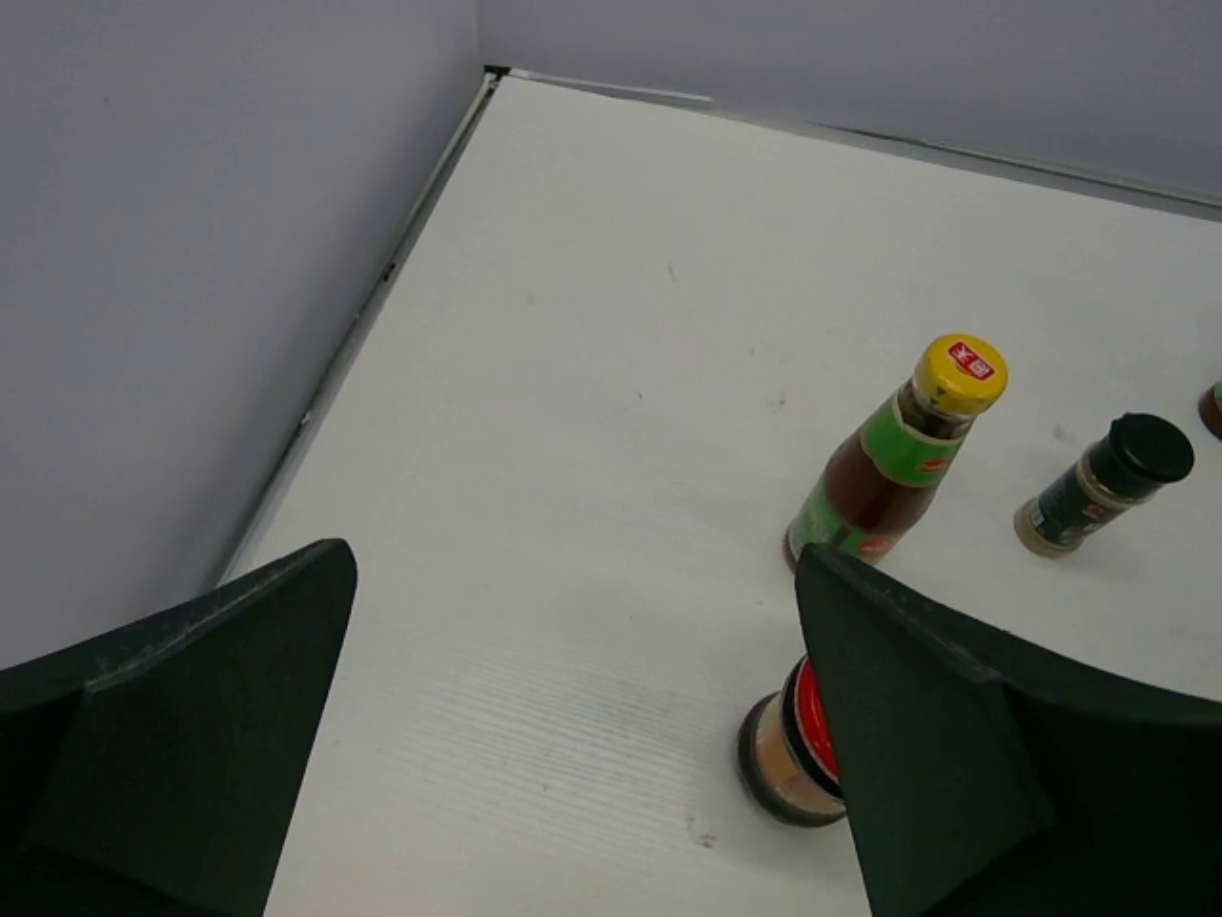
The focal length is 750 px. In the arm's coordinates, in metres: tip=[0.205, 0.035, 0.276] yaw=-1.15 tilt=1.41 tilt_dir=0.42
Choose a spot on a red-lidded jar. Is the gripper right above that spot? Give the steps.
Red-lidded jar: pixel (787, 759)
Where the gripper would land: (572, 768)
Error right in the picture ≈ 0.087 m
Error up in the picture ≈ -0.009 m
Picture right, in the arm's axes = (cos(yaw), sin(yaw)) = (cos(-1.15), sin(-1.15)) = (0.408, -0.913)
Picture up, in the arm's axes = (-sin(yaw), cos(yaw)) = (0.913, 0.408)
Move = error right × picture right + error up × picture up = 0.087 × (0.408, -0.913) + (-0.009) × (0.913, 0.408) = (0.027, -0.083) m
New position = tip + move = (0.205, 0.035) + (0.027, -0.083) = (0.232, -0.048) m
Distance to move = √(0.027² + (-0.083)²) = 0.087 m
Lined up (within 0.02 m)? 0.087 ≥ 0.02, so no
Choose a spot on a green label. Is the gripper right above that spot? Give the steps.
Green label: pixel (909, 457)
Where the gripper would land: (572, 768)
Error right in the picture ≈ 0.138 m
Error up in the picture ≈ 0.102 m
Picture right, in the arm's axes = (cos(yaw), sin(yaw)) = (cos(-1.15), sin(-1.15)) = (0.408, -0.913)
Picture up, in the arm's axes = (-sin(yaw), cos(yaw)) = (0.913, 0.408)
Move = error right × picture right + error up × picture up = 0.138 × (0.408, -0.913) + 0.102 × (0.913, 0.408) = (0.149, -0.084) m
New position = tip + move = (0.205, 0.035) + (0.149, -0.084) = (0.354, -0.049) m
Distance to move = √(0.149² + (-0.084)²) = 0.171 m
Lined up (within 0.02 m)? 0.171 ≥ 0.02, so no
